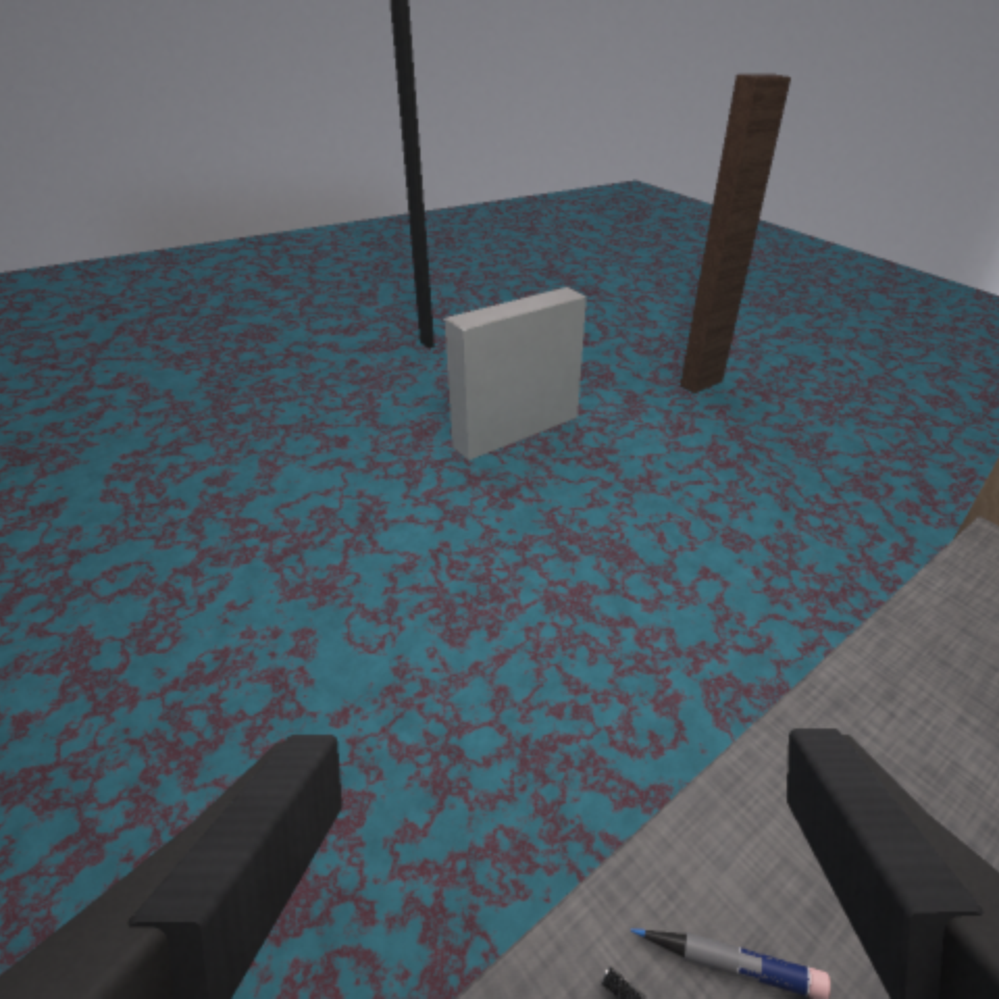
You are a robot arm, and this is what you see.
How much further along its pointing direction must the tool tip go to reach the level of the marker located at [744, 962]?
Close to 0.191 m.
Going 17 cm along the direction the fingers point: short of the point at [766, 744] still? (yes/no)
yes
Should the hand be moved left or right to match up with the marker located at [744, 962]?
Pretty sure it's right.
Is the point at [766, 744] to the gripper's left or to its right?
Hmm, right.
